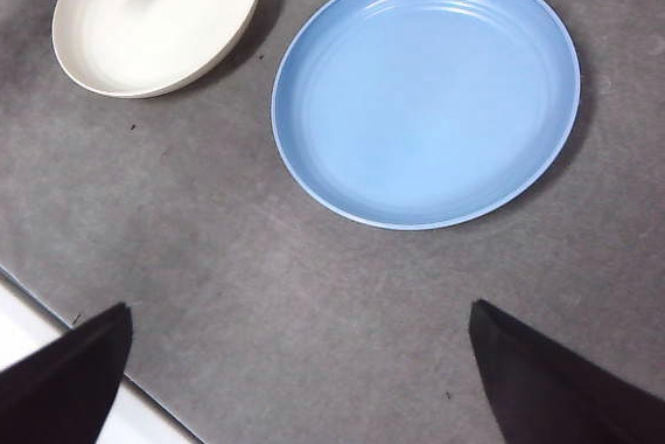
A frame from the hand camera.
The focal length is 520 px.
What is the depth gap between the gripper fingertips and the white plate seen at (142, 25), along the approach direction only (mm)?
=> 388mm
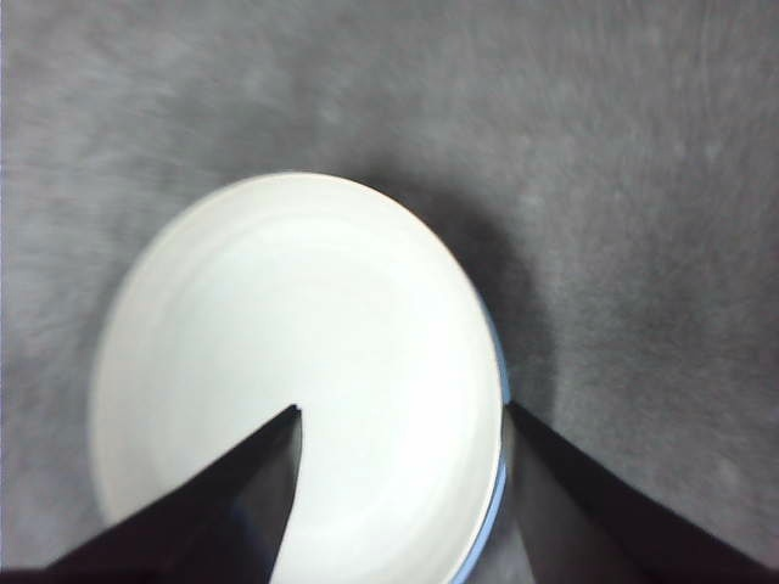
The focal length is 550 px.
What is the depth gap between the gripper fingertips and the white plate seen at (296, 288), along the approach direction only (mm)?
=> 148mm
